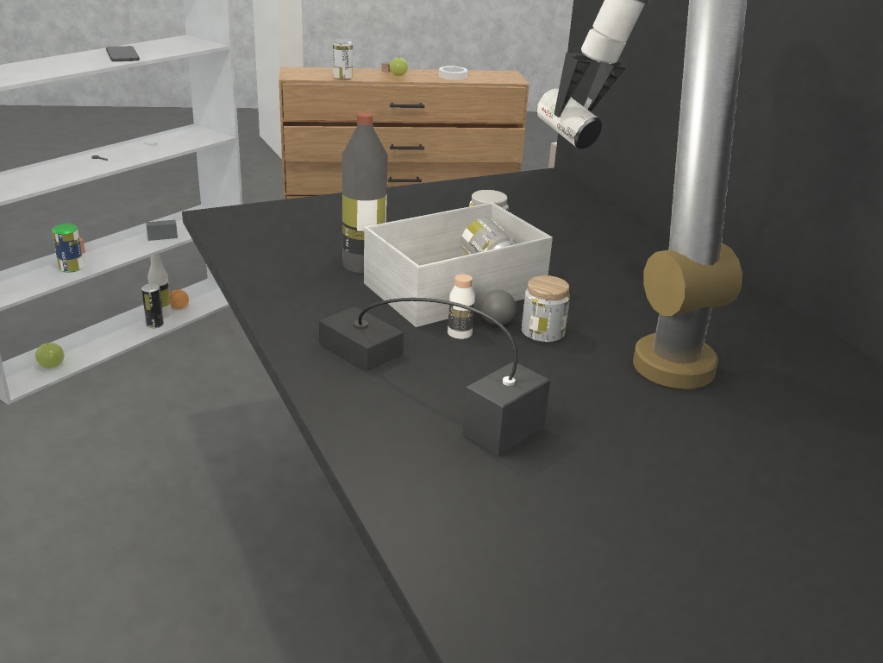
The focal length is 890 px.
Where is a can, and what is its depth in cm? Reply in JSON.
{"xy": [570, 120], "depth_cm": 165.9}
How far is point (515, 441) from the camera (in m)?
1.316
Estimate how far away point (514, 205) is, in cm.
217.0
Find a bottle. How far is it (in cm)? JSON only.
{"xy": [460, 316], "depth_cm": 156.9}
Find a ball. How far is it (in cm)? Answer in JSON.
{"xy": [498, 306], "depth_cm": 159.6}
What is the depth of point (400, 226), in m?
1.746
